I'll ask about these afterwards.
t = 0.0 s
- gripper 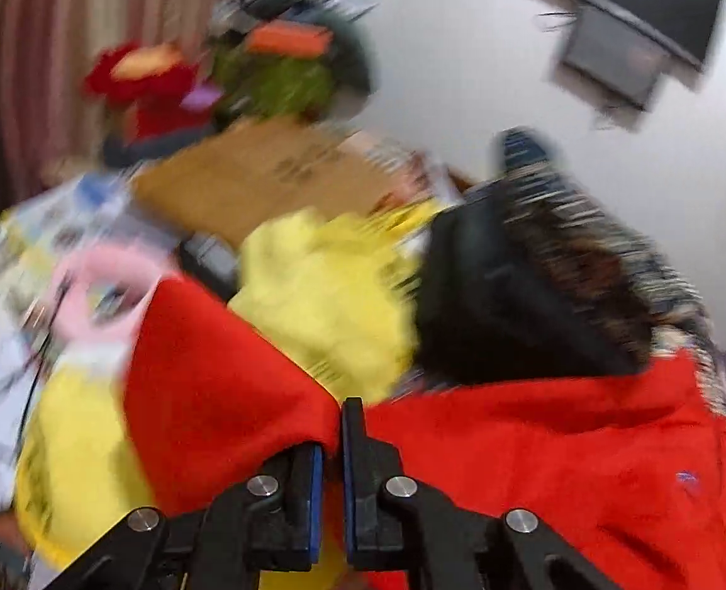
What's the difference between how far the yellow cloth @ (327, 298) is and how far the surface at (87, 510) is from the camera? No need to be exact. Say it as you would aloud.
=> eight inches
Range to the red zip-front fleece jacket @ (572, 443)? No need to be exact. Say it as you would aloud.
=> eleven inches
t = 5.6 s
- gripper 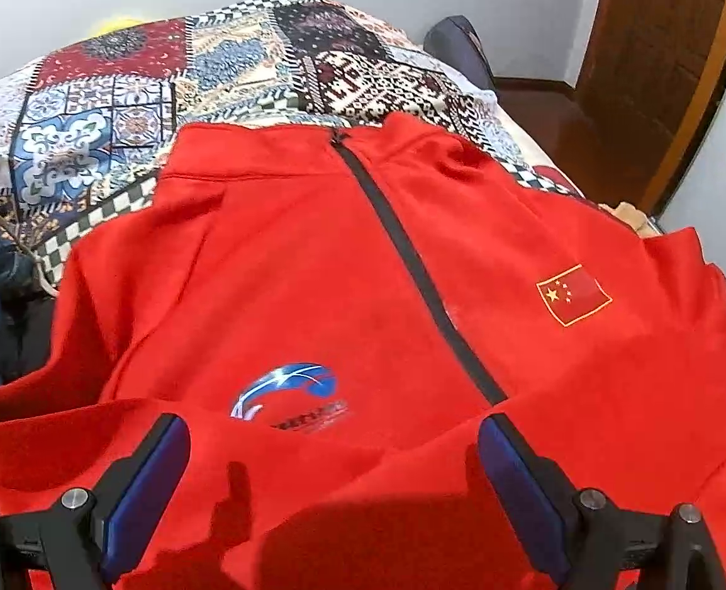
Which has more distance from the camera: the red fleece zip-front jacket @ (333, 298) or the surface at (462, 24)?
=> the surface at (462, 24)
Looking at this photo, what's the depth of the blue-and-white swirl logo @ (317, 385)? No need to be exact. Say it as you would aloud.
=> seven inches
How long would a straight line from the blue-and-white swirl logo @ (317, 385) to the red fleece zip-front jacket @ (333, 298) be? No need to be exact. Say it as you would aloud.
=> two inches
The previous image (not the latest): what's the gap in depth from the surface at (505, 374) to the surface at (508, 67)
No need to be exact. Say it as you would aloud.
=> thirty-five inches
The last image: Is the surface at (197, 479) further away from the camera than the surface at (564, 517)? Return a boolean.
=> true
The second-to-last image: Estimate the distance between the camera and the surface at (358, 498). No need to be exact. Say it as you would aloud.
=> three inches
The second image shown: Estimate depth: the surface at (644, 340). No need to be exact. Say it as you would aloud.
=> eight inches
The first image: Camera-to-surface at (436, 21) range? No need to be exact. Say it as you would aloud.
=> forty-eight inches
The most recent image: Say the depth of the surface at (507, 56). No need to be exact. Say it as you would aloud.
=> fifty-seven inches
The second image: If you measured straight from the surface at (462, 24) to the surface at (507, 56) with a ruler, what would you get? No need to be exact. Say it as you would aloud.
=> eighteen inches
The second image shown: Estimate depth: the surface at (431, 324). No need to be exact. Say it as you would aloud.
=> eight inches
